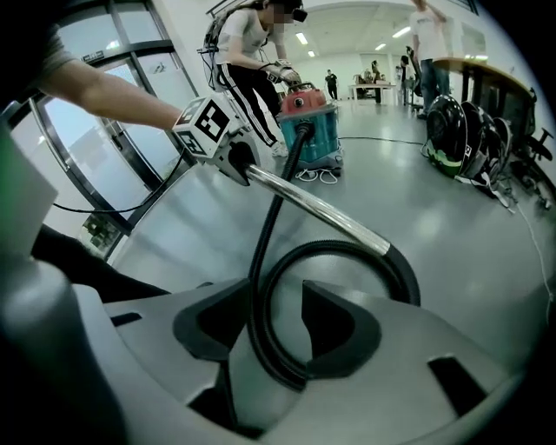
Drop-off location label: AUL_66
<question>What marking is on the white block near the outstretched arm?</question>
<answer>Black-and-white square marker patterns</answer>
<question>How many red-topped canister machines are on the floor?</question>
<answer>There is one.</answer>
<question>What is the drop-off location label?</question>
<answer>AUL_66</answer>
<question>What's the range from the camera to the vacuum cleaner at [310, 130]? A rough figure will do.</question>
<answer>54 cm</answer>
<question>Say the depth of the spot at pixel [323, 258]. A rough figure will do.</question>
<answer>42 cm</answer>
<question>Depth reading at the spot at pixel [228, 239]? A rough figure will do.</question>
<answer>62 cm</answer>
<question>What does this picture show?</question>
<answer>A fisheye view past a gripper's jaws shows a bright indoor space with people, a canister machine on the floor, and a dark hose attached to a shiny metal tube.</answer>
<question>is the spot at pixel [300, 250] nearer to camera compared to the spot at pixel [379, 150]</question>
<answer>yes</answer>
